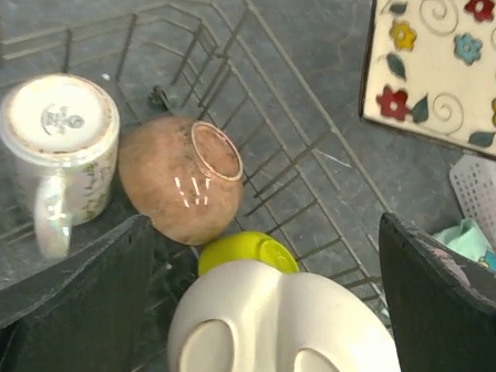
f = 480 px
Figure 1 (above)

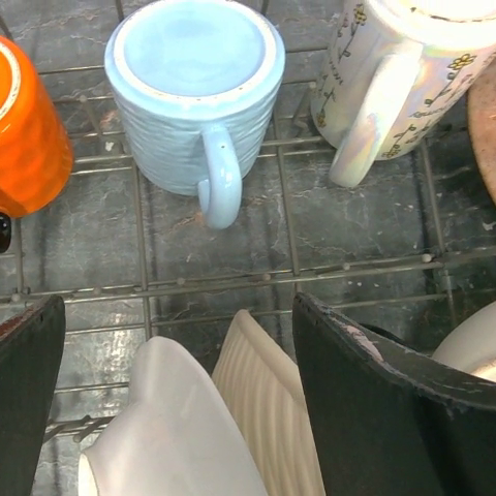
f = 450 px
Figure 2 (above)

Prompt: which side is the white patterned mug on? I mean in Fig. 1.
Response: left

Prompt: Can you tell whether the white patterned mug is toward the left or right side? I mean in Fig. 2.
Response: right

